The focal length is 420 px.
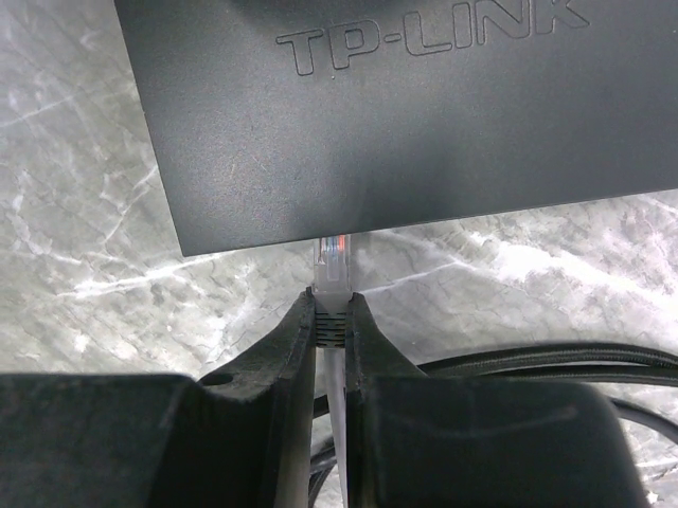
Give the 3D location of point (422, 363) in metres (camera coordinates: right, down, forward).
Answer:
(0.029, 0.043, 0.160)

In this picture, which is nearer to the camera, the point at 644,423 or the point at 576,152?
the point at 576,152

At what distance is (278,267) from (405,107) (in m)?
0.072

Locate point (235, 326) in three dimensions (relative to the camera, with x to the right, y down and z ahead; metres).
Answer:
(-0.043, 0.029, 0.159)

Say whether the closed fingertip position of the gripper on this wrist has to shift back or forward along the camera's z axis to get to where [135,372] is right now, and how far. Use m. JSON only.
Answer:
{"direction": "forward", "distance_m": 0.019}

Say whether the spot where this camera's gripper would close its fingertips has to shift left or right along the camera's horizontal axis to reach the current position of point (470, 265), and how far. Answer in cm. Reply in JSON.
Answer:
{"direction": "right", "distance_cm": 4.9}

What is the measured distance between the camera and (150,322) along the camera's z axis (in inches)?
6.34

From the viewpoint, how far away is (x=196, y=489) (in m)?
0.034

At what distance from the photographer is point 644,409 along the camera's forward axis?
15.9 cm

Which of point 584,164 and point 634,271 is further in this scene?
point 634,271

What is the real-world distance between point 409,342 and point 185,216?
91mm

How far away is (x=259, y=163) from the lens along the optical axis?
120 mm

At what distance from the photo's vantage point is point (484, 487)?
0.029 meters

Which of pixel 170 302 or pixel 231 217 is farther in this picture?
pixel 170 302

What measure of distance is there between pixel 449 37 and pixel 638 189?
6.7cm

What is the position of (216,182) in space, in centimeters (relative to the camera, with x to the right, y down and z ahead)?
(-3.8, -2.0, 12.2)

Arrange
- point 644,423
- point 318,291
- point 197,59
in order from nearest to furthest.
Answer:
point 197,59 → point 318,291 → point 644,423

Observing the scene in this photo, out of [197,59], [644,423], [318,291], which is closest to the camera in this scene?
[197,59]

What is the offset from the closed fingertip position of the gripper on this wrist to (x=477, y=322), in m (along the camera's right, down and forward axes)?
(0.053, 0.007, 0.004)

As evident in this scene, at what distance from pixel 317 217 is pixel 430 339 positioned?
67 mm

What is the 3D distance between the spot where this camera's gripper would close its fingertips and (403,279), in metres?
0.027

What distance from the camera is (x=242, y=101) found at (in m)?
0.115

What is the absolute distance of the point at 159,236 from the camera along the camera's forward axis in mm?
151

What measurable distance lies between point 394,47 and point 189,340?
0.127 m

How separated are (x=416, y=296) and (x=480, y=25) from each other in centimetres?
8.8

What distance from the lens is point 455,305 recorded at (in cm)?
15.2

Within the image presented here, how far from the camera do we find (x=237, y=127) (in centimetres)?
11.7
